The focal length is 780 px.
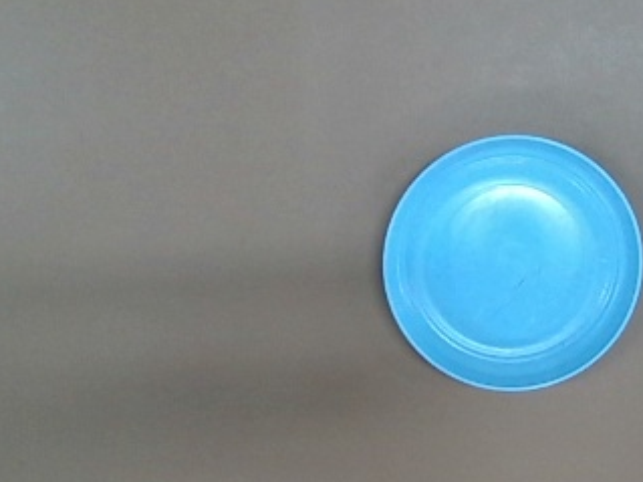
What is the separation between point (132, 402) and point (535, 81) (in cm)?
41.7

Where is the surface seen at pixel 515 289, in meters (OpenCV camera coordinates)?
(0.152, 0.038, 0.600)

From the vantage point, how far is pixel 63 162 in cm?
65.2

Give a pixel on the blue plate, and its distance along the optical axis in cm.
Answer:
(512, 265), 59.9 cm

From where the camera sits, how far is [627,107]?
57.3cm

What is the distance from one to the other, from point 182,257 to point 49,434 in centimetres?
19.3

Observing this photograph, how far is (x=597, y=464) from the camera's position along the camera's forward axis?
0.61 m

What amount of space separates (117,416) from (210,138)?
0.24 meters

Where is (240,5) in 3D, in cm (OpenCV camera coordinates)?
(-5.9, -17.9, 61.2)

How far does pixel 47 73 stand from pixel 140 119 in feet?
0.26

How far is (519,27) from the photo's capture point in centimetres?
58.0

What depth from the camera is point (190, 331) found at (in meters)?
0.65

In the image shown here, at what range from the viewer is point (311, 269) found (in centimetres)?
63.0

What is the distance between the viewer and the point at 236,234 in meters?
0.64

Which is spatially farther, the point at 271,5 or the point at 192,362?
the point at 192,362

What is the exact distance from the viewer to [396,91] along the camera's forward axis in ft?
1.97

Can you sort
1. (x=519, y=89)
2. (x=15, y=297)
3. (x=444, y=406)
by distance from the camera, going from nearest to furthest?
(x=519, y=89) → (x=444, y=406) → (x=15, y=297)

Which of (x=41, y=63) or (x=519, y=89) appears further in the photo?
(x=41, y=63)
